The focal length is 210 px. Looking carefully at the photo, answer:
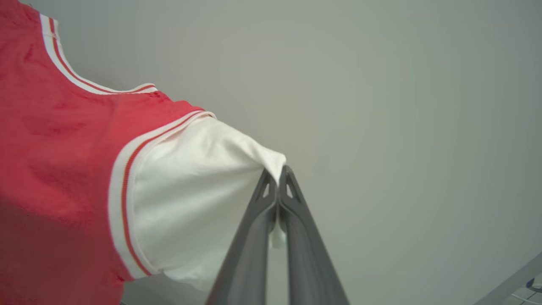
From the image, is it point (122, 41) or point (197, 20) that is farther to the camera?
point (122, 41)

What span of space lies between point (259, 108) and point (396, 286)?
0.352 m

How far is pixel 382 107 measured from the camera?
0.241 m

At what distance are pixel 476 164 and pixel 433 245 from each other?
5.02 inches

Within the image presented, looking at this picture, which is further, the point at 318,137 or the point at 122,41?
the point at 122,41

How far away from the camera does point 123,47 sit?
29.9 cm

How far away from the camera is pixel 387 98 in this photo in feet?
0.784

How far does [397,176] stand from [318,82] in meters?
0.156

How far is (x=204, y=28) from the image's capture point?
0.869ft

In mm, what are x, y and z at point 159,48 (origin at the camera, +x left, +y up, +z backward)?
(158, 147, -291)

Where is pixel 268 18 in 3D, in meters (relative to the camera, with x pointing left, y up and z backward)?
(0.003, 0.163, -0.251)

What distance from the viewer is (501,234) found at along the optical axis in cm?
26.2

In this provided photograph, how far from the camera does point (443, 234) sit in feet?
0.914

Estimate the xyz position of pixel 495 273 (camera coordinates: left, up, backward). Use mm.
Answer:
(-329, -177, -283)

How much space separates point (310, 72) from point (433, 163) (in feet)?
0.613

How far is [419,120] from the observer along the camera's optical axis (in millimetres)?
238

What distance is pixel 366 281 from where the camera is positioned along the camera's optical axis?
0.333m

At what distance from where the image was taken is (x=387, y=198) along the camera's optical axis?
0.907 feet

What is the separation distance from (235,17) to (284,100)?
0.119 m

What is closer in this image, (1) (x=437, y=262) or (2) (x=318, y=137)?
(2) (x=318, y=137)

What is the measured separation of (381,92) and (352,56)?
5.4 centimetres
